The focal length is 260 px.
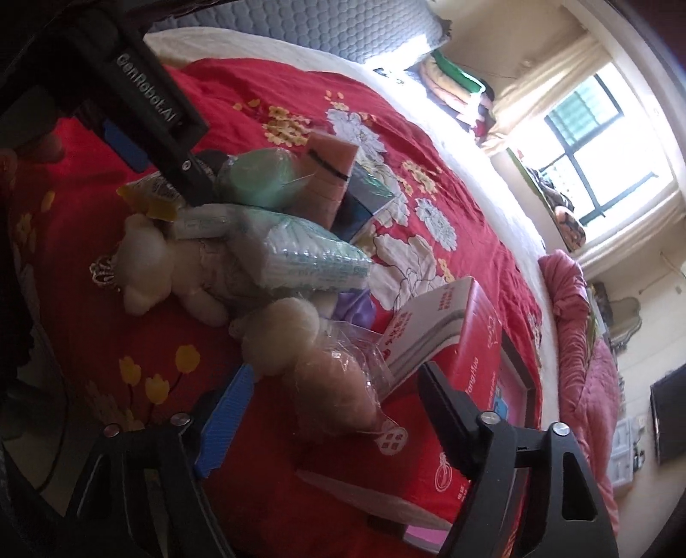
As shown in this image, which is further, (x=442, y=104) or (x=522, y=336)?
(x=442, y=104)

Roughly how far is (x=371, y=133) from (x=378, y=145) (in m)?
0.04

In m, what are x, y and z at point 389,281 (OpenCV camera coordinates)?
(0.052, -0.013, 0.263)

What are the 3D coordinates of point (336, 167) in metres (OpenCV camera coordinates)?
(-0.001, -0.085, 0.163)

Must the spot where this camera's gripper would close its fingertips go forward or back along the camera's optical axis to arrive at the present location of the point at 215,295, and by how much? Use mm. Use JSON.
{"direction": "forward", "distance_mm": 20}

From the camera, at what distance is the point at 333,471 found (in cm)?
11.6

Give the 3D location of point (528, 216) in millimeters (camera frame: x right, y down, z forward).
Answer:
(2084, -852, 2255)

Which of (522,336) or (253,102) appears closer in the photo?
(253,102)

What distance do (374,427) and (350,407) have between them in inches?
0.73

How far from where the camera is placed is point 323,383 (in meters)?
0.12

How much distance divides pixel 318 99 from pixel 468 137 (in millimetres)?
1486

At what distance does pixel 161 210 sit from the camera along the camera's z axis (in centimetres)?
12.2

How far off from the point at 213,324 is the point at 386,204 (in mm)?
167

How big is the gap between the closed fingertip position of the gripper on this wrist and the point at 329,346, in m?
0.01

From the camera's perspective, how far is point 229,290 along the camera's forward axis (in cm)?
14.8

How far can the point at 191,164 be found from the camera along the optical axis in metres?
0.10

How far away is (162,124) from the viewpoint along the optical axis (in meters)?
0.07

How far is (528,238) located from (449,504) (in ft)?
4.40

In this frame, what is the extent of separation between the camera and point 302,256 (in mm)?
124

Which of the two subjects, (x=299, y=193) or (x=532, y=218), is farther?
(x=532, y=218)

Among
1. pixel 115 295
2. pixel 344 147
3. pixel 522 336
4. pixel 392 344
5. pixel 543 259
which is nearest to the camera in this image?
pixel 115 295

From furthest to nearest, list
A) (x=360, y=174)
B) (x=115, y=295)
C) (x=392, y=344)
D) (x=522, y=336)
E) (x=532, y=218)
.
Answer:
(x=532, y=218), (x=522, y=336), (x=360, y=174), (x=392, y=344), (x=115, y=295)

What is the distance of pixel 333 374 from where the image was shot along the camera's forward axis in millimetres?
123

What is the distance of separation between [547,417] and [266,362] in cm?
64.7

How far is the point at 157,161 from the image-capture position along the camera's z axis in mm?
90

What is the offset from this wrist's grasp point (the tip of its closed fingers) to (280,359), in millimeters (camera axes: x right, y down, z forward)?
(-31, -2, 5)

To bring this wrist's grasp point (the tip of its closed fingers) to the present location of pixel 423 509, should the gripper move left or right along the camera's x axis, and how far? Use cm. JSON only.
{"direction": "right", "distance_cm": 3.7}
